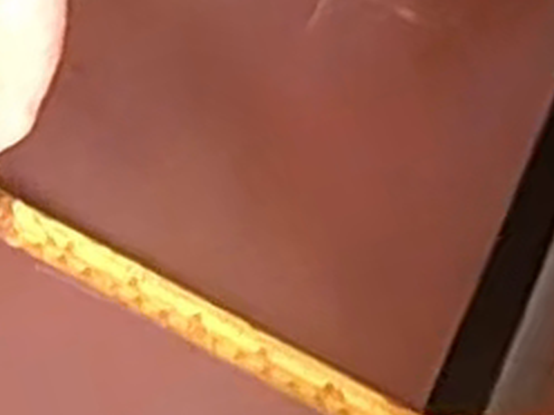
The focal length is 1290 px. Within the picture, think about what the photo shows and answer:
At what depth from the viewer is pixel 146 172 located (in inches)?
18.36

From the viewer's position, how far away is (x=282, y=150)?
0.48m

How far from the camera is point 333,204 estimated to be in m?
0.48

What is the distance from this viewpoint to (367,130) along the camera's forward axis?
1.608ft

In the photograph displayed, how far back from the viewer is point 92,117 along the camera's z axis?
0.47 m

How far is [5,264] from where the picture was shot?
1.501 ft

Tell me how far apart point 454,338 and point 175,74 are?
0.455 feet

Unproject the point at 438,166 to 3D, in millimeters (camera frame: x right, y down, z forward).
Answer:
(60, -16, 492)

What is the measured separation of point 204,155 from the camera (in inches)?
18.64

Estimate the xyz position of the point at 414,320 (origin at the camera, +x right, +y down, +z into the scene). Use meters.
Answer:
(0.048, 0.040, 0.469)

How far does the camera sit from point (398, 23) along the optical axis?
1.657 ft

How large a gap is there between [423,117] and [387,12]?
1.73 inches

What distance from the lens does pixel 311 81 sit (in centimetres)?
49.2

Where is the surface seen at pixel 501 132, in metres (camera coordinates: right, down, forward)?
(0.084, -0.029, 0.501)

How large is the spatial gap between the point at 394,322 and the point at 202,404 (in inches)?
2.92

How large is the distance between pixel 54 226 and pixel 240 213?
67mm
